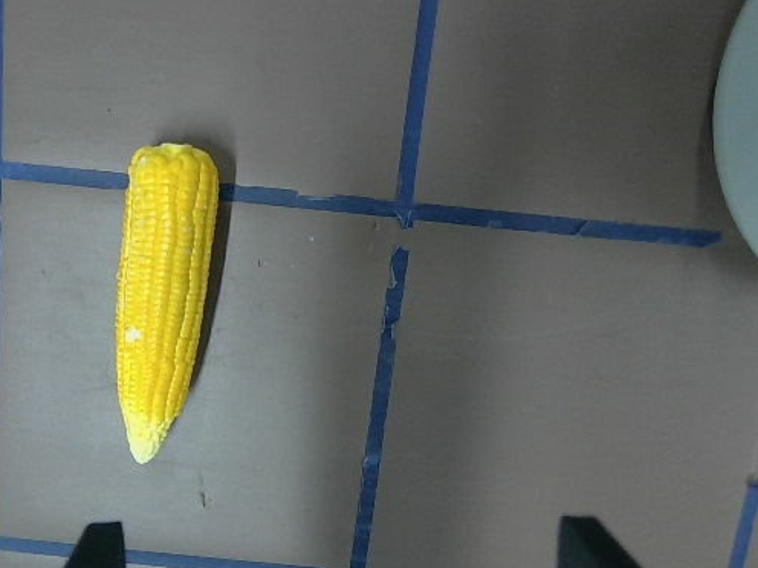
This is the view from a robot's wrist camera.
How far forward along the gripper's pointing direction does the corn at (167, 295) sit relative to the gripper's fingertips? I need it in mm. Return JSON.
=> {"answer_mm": 235}
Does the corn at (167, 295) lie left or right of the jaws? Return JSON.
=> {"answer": "left"}
